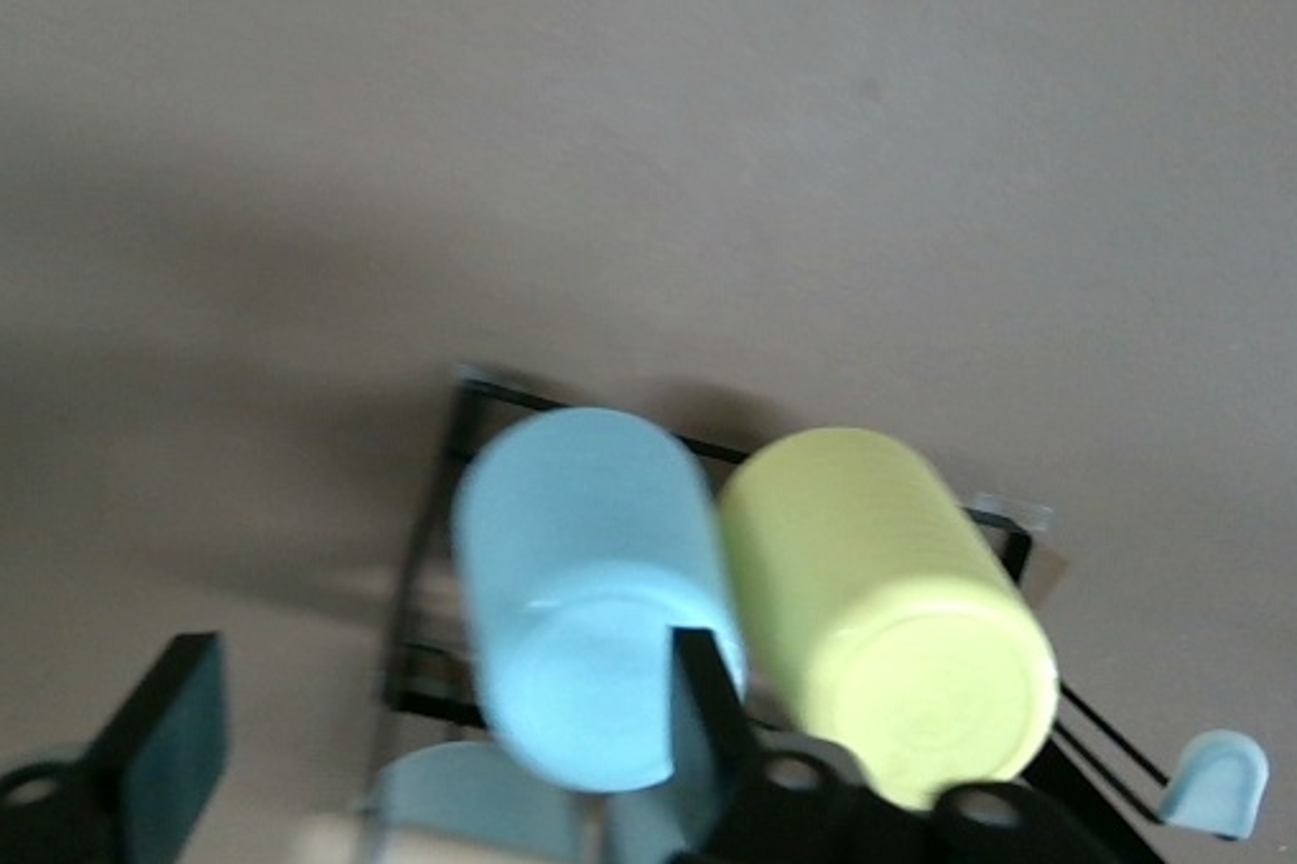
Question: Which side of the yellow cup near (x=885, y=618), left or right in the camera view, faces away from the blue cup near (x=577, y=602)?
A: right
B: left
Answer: A

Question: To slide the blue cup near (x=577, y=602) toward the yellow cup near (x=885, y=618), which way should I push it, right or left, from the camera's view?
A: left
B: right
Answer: B

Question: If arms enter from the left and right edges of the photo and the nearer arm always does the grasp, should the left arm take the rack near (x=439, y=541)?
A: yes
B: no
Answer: A

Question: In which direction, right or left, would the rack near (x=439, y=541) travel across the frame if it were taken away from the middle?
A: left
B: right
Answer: A

